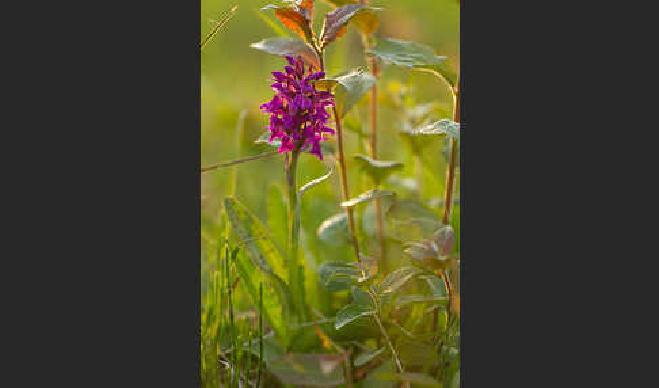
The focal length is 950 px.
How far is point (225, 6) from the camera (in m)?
0.651
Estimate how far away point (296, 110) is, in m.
0.607
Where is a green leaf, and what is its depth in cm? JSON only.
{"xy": [270, 296], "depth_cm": 67.7}
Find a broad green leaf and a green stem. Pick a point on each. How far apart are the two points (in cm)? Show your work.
Broad green leaf: at (414, 57), depth ≈ 63.3 cm
Green stem: at (294, 232), depth ≈ 64.4 cm
Offset across the image ≈ 14.2 cm
Depth offset = 64.4 − 63.3 = 1.1 cm
Distance = √(offset across the image² + depth offset²) = √(14.2² + 1.1²) = 14.2 cm
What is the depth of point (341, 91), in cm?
62.6
